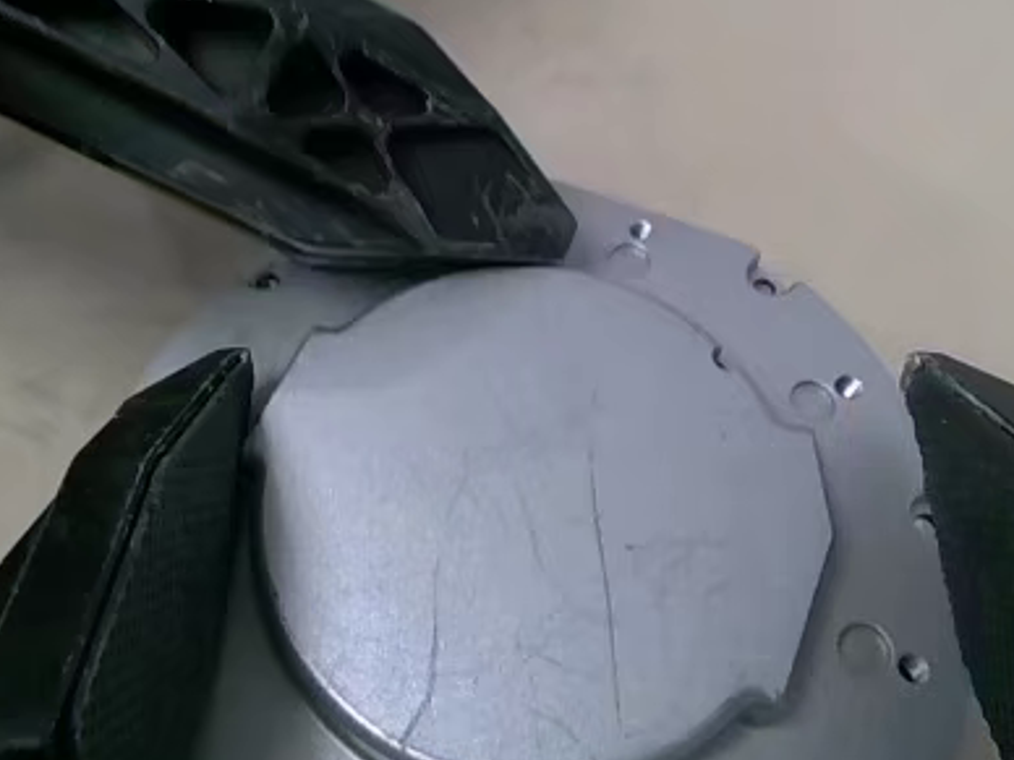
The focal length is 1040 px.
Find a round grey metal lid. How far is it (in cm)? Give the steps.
Position in the image: (544, 531)
Endpoints: (262, 543), (829, 529)
Apparent size = √((829 - 262)² + (543 - 529)²) = 567 px
Actual size ≈ 5.2 cm
Depth = focal length × actual size / apparent size = 1040 × 5.2 / 567 = 9.5 cm
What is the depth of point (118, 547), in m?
0.072
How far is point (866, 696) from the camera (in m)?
0.089
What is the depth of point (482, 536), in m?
0.093
